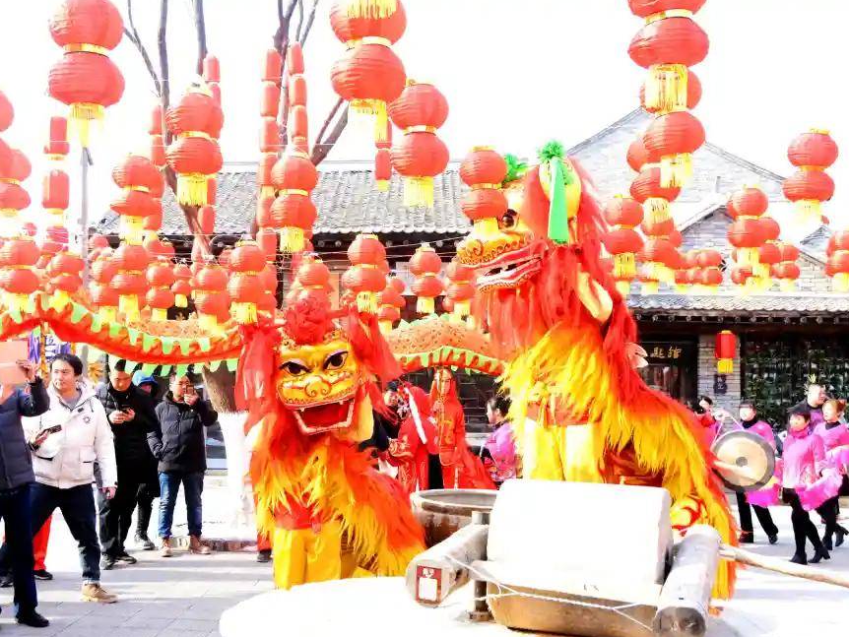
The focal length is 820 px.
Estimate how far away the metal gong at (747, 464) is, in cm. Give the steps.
Edges: (713, 460), (775, 460)
True size ≈ 24.0 cm
Size in pixels = 775 - 713 = 62 px
Distance from the camera = focal length × true size / size in pixels = 820 × 24.0 / 62 = 317.4 cm
